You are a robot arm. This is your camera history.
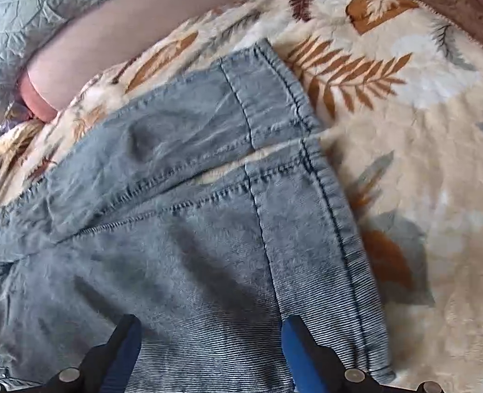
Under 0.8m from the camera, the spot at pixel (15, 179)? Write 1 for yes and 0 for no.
1

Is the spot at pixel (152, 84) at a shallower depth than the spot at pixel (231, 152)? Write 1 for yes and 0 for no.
0

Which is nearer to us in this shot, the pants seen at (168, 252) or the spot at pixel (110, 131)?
pants seen at (168, 252)

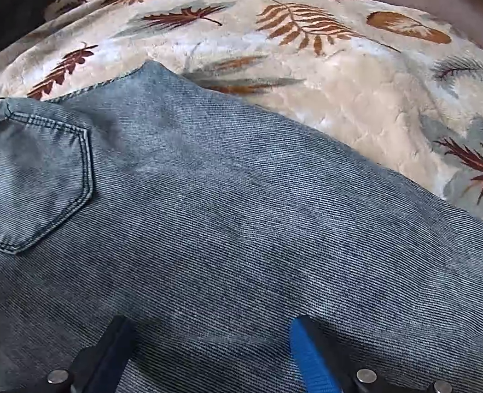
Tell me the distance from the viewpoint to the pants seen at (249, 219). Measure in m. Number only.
0.134

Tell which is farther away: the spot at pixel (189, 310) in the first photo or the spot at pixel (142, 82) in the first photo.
spot at pixel (142, 82) in the first photo

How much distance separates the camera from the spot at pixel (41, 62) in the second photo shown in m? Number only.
0.292

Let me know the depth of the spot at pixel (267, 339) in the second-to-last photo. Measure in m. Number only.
0.151

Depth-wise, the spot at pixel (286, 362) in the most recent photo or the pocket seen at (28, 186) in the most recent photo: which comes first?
spot at pixel (286, 362) in the most recent photo

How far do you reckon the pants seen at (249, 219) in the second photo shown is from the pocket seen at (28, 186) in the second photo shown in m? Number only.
0.144

